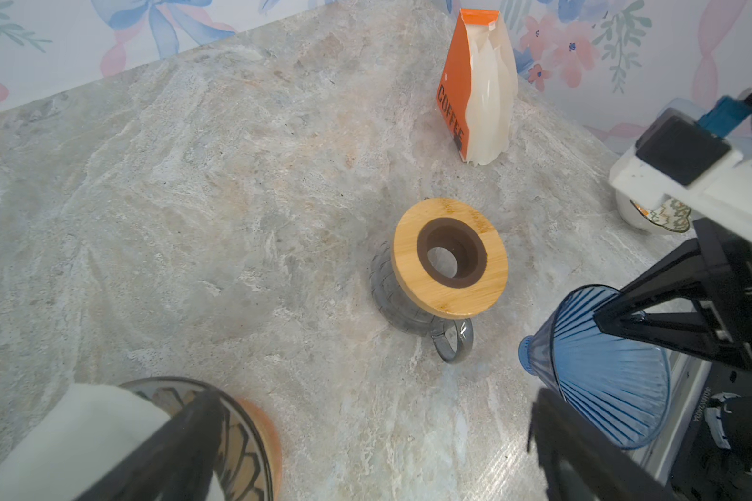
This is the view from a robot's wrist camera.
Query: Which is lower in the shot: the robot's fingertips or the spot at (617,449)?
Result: In the shot, the spot at (617,449) appears lower than the robot's fingertips.
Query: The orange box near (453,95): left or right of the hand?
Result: From the hand's current position, the orange box is to the right.
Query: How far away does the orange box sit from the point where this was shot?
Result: From the look of it, the orange box is 45.5 centimetres from the camera.
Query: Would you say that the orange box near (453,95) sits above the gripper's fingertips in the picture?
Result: Yes.
